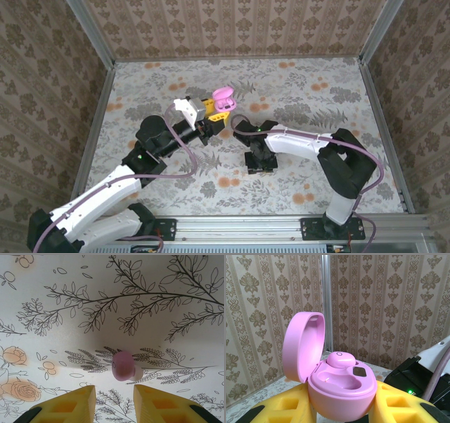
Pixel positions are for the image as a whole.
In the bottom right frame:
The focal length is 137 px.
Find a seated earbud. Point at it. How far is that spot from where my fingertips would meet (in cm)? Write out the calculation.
Where the fingertips would meet: at (341, 389), depth ≈ 9.4 cm
Seated earbud: at (341, 359), depth ≈ 9.4 cm
Forward = object depth − fingertip depth = 9.4 − 9.4 = 0.0 cm
Right of the fingertips ≈ -0.1 cm
Down from the fingertips ≈ -2.1 cm
Distance = √(forward² + right² + down²) = √(0.0² + (-0.1)² + (-2.1)²) = 2.1 cm
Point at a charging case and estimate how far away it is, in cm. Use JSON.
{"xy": [341, 393], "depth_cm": 6.1}
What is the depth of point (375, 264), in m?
0.657
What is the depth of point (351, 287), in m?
0.760
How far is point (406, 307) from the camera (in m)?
0.636
